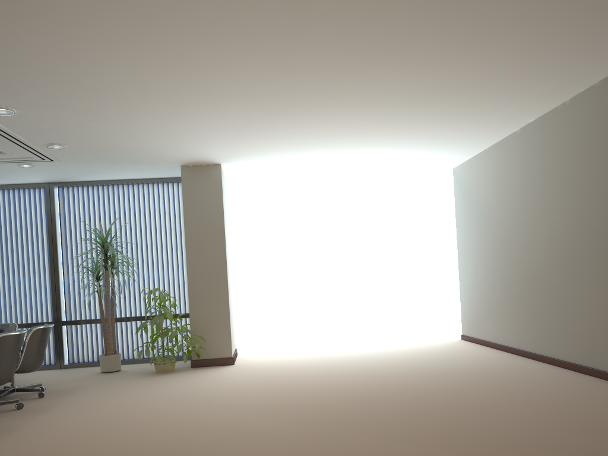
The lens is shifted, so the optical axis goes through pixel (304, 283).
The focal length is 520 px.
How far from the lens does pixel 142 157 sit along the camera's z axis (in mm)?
7252

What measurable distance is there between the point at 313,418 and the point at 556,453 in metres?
1.96

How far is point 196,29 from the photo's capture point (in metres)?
3.74

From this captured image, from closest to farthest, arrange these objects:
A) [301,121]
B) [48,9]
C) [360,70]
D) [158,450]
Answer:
[48,9], [158,450], [360,70], [301,121]

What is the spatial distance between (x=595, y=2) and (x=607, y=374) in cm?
354

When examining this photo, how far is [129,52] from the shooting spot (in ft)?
13.2

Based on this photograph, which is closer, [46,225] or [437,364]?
[437,364]

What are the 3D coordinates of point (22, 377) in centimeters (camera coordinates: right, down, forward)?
(-422, 141, 785)

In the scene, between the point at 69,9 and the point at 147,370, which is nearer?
the point at 69,9

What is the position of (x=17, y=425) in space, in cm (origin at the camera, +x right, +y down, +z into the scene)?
(-271, 134, 495)

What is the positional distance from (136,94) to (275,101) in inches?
53.1

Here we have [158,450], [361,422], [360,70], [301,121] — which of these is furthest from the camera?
[301,121]

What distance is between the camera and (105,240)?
7734mm

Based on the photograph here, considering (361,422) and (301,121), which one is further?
(301,121)

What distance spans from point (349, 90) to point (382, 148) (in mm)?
2510

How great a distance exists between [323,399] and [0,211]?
260 inches

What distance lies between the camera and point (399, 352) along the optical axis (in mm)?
8148

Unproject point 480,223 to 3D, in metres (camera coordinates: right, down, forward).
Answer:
(2.79, -0.95, 8.30)

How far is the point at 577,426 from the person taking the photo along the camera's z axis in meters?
3.93

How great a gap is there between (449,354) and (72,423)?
513 cm

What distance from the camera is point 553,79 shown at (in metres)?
5.16

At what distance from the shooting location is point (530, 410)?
443 centimetres

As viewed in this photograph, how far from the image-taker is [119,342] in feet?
28.6
